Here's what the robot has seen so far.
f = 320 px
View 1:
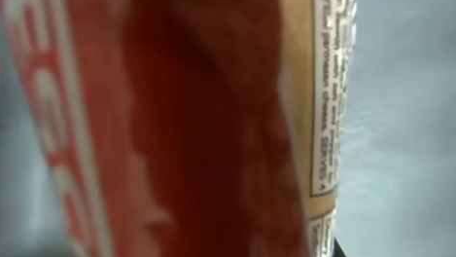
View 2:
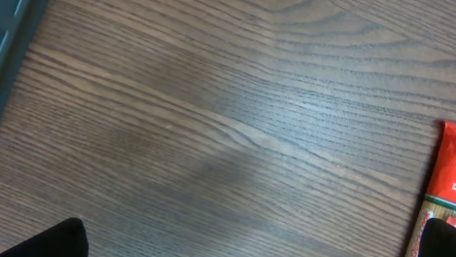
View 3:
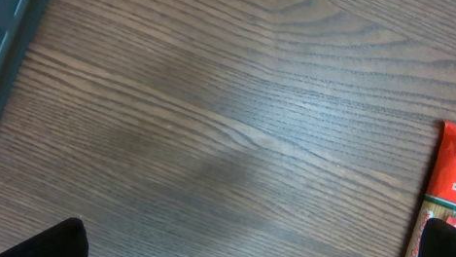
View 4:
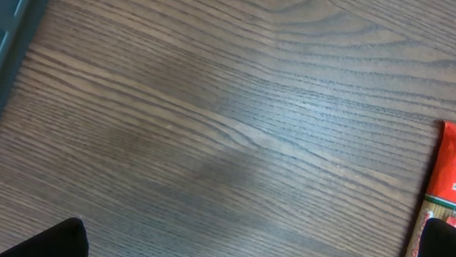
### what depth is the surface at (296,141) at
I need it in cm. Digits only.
26.5

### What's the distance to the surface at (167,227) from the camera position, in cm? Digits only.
26.4

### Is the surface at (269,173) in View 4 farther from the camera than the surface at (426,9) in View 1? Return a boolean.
true

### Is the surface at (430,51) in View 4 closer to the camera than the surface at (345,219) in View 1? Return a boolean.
false

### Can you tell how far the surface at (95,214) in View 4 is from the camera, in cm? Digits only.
26.4

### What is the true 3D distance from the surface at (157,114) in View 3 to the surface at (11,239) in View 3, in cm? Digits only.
15.4

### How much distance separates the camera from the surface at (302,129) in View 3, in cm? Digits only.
26.5

